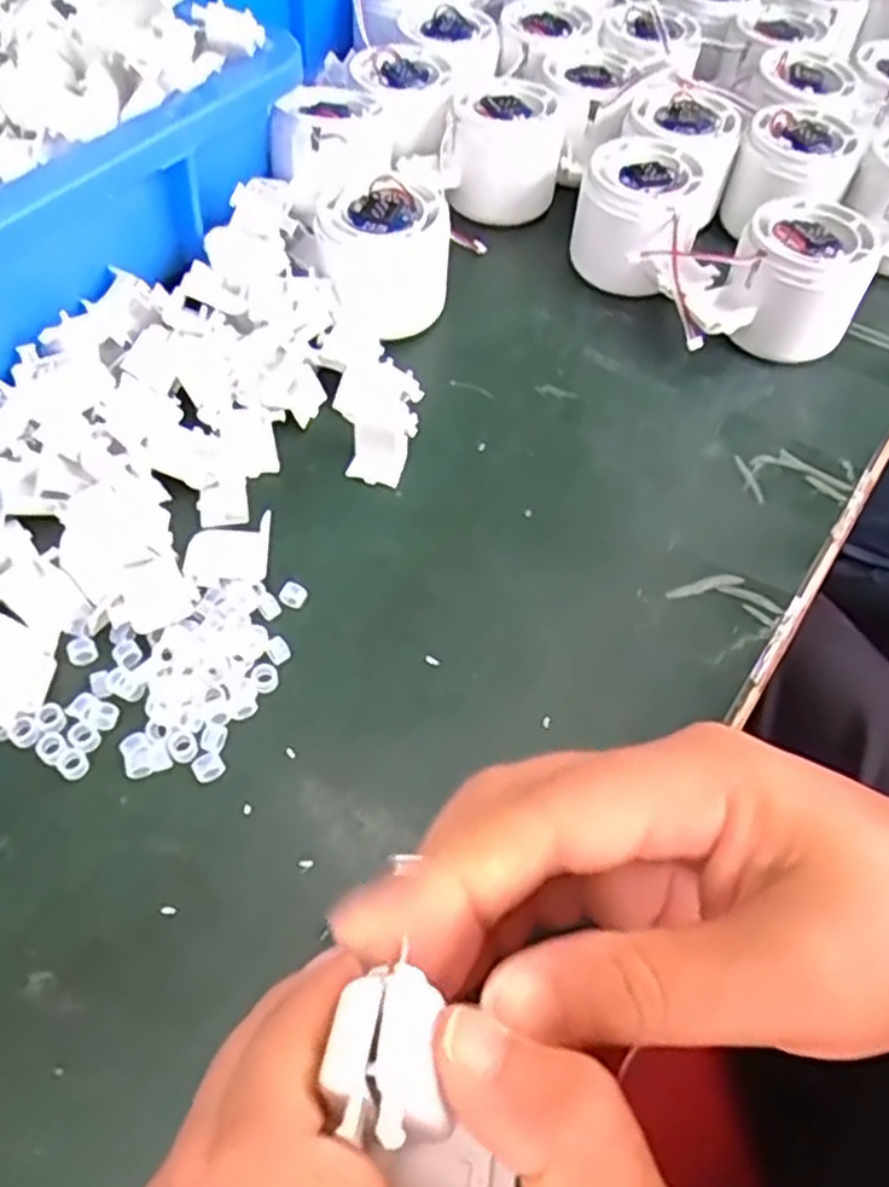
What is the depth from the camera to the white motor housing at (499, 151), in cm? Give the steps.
Edges: (504, 76), (504, 227)
Real size parallel to the image plane ≈ 7.9 cm
Size in pixels = 227 - 76 = 151 px
Focal length ≈ 860 px
Depth = focal length * real size / size in pixels = 860 * 7.9 / 151 = 45.0 cm
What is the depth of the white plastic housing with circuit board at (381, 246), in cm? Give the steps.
Edges: (390, 170), (390, 342)
Real size parallel to the image plane ≈ 7.7 cm
Size in pixels = 342 - 170 = 172 px
Depth = focal length * real size / size in pixels = 860 * 7.7 / 172 = 38.5 cm
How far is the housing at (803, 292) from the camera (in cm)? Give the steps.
Edges: (796, 197), (796, 365)
Real size parallel to the image plane ≈ 7.6 cm
Size in pixels = 365 - 197 = 168 px
Depth = focal length * real size / size in pixels = 860 * 7.6 / 168 = 38.9 cm
